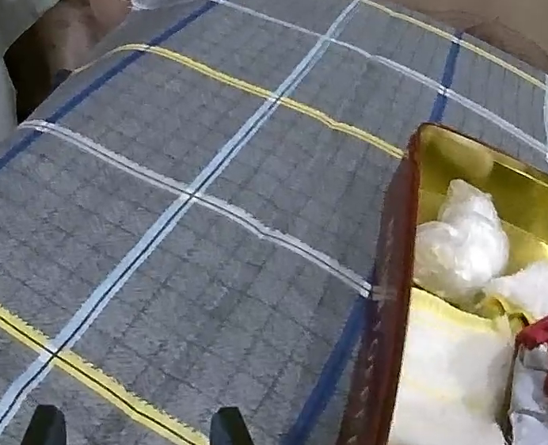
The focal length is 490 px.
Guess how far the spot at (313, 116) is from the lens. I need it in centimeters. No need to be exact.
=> 32 cm or so.
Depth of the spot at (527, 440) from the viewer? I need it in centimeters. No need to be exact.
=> Approximately 17 cm.
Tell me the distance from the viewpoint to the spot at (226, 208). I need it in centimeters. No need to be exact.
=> Roughly 25 cm from the viewpoint.
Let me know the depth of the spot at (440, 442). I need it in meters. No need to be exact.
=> Roughly 0.17 m from the viewpoint.
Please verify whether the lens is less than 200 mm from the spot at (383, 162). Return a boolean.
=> false
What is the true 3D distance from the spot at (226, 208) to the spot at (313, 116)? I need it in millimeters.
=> I get 107 mm.
